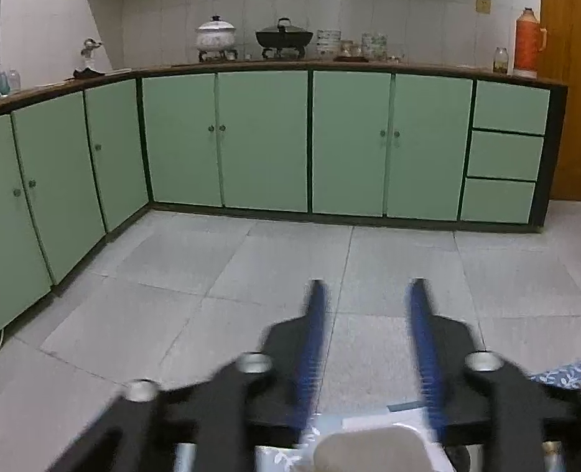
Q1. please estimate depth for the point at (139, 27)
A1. About 220cm.

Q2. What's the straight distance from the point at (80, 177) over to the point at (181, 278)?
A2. Close to 64cm.

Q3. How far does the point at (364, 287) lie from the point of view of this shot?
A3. Maybe 142cm.

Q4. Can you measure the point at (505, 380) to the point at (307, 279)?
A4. The distance is about 143cm.

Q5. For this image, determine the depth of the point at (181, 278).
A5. Depth: 153cm.

